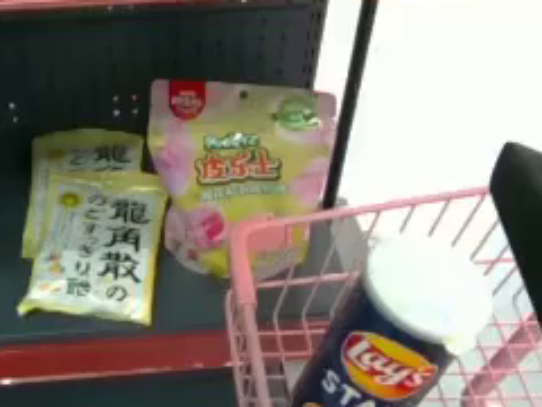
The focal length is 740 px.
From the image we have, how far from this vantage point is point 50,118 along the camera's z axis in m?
0.861

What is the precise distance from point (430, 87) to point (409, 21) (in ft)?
0.921

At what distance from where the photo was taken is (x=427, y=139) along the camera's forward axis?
1869mm

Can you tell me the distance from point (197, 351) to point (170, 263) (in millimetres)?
95

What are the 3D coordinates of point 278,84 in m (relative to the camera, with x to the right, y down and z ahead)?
(0.004, -0.139, 0.891)

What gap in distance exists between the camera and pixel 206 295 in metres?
0.743

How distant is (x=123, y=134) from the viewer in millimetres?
873

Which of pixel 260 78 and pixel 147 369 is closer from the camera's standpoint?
pixel 147 369

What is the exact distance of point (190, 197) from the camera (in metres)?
0.709

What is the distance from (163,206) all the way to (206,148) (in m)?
0.137

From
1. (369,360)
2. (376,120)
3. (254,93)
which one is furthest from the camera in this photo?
(376,120)

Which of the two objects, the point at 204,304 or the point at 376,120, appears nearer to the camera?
the point at 204,304

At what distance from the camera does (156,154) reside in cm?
69.3

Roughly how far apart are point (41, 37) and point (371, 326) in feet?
1.795

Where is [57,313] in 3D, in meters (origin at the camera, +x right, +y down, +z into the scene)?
(-0.212, 0.109, 0.709)

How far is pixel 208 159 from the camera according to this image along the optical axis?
0.691 m

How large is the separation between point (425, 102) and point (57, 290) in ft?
4.620

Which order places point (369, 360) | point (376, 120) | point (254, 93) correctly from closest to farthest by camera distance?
point (369, 360), point (254, 93), point (376, 120)

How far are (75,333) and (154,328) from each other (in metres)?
0.076

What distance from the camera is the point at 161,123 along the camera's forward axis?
68.4cm

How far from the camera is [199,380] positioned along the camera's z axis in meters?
1.083

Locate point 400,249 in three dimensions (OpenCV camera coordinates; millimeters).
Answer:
(65, 25, 408)
